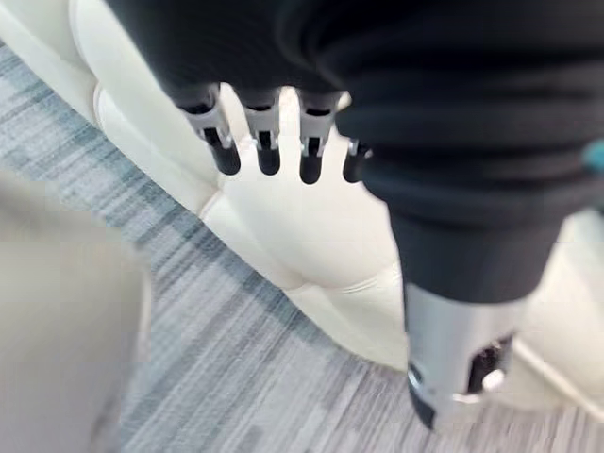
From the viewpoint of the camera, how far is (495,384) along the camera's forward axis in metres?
0.080

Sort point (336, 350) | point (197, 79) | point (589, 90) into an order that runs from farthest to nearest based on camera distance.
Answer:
point (336, 350)
point (197, 79)
point (589, 90)

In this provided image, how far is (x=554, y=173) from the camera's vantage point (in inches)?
1.92

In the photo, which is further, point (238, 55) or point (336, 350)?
point (336, 350)

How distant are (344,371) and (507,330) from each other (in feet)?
1.947

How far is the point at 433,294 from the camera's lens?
69 mm

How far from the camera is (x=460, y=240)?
0.058m

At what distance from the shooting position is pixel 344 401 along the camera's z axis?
589 millimetres

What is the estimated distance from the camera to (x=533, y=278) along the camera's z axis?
0.204 ft

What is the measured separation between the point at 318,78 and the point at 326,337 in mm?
586

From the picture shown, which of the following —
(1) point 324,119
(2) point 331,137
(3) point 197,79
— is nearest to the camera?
(3) point 197,79

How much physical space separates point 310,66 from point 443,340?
74 millimetres

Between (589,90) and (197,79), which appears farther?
(197,79)

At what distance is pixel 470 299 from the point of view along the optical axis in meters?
0.065

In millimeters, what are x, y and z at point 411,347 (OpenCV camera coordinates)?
(31, 34, 87)

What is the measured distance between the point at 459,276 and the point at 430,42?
4.5 cm

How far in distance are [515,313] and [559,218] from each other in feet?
0.091

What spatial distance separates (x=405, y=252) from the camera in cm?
6.9

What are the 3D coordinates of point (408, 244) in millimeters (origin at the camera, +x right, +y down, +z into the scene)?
(23, 2, 67)

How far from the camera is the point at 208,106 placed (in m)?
0.099

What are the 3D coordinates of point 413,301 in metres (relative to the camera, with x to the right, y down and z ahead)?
(0.028, 0.018, 0.075)

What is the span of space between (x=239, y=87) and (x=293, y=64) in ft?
0.063

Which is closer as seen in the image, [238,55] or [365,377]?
[238,55]
